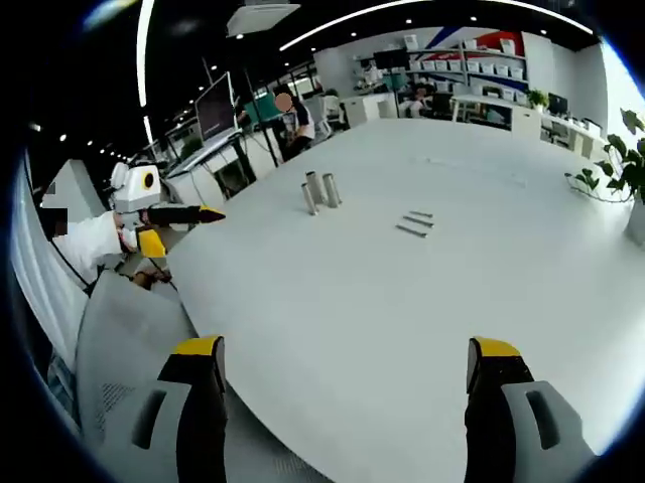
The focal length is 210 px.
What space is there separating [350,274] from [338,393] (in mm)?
149

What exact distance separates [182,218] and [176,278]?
0.18 m

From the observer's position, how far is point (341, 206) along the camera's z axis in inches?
15.69

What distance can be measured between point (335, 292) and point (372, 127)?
89.6 cm

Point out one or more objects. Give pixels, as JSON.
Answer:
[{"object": "metal pins", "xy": [319, 189]}]

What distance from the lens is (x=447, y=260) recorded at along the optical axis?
9.67 inches

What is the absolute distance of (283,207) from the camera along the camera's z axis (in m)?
0.46

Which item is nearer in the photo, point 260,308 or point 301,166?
point 260,308

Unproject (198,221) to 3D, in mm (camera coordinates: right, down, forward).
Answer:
(-225, -39, 295)

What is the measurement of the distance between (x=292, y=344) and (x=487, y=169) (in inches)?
20.96

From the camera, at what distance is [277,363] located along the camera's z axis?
19.9 centimetres

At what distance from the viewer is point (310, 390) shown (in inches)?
6.69

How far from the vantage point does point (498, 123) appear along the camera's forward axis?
9.564 ft

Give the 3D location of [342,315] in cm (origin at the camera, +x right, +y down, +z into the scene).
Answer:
(0.7, 7.8, 22.9)

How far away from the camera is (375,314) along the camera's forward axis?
0.22m

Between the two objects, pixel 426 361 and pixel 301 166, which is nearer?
pixel 426 361

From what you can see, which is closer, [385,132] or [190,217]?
[190,217]

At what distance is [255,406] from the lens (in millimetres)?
163
